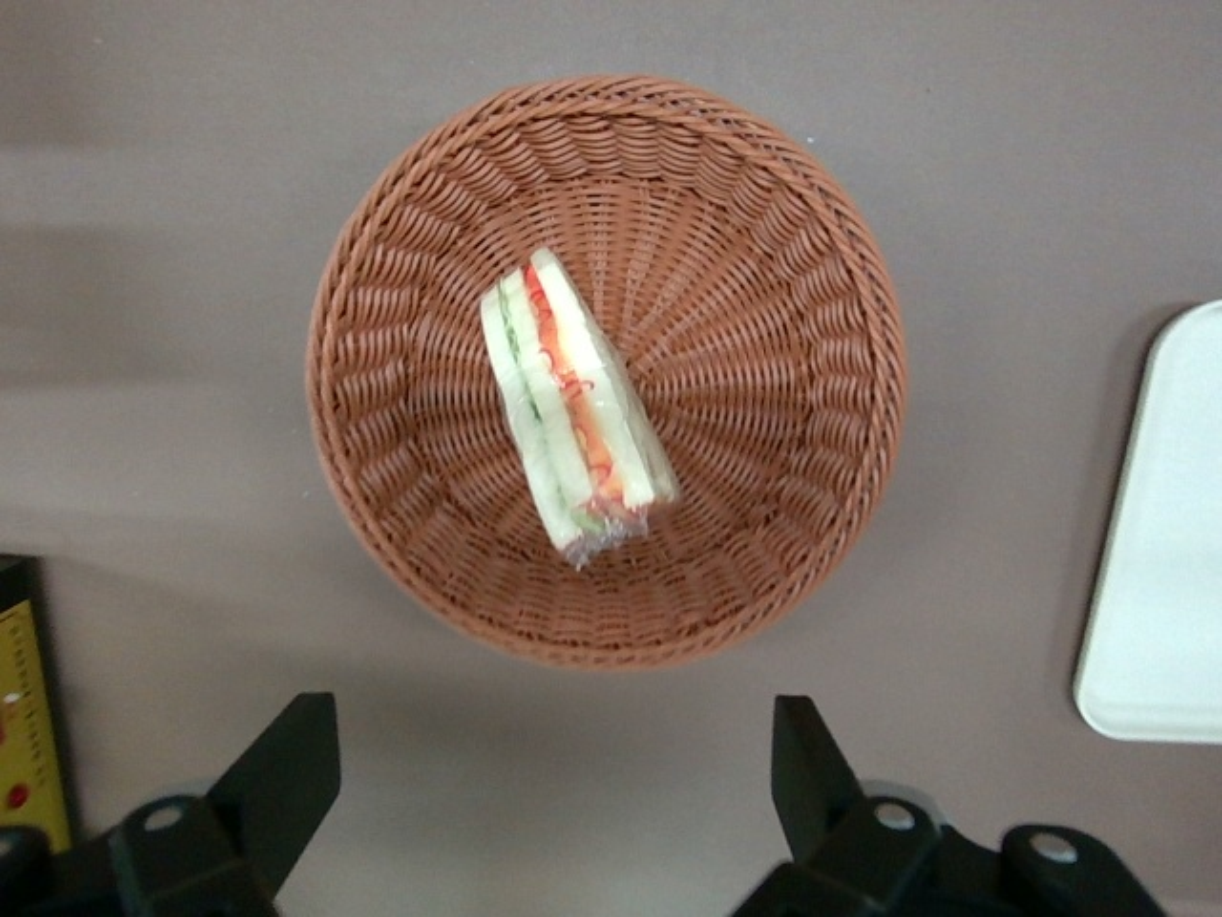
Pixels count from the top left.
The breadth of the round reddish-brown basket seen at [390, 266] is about 289 mm.
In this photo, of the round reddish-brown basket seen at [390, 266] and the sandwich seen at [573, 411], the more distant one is the round reddish-brown basket.
